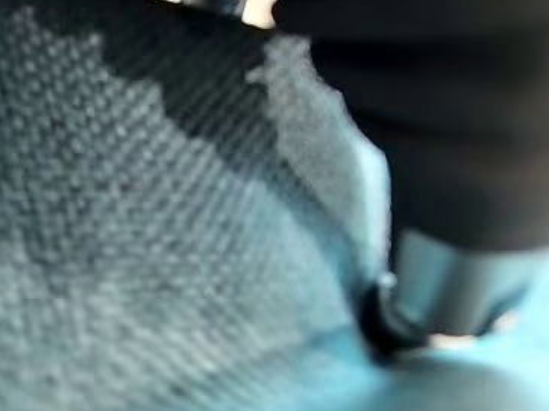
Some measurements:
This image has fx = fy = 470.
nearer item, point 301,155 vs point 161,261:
point 161,261
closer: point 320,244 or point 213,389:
point 213,389
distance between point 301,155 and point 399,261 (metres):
0.03
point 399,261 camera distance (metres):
0.08
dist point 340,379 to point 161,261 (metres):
0.04
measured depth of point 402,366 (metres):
0.09
